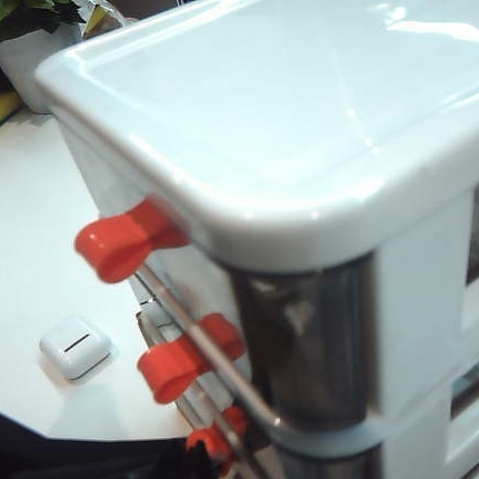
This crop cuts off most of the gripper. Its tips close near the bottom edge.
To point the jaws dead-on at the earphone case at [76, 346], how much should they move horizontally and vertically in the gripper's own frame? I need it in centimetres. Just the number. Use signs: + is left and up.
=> [11.8, -17.5]
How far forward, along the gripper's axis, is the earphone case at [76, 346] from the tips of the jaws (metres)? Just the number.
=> 0.235
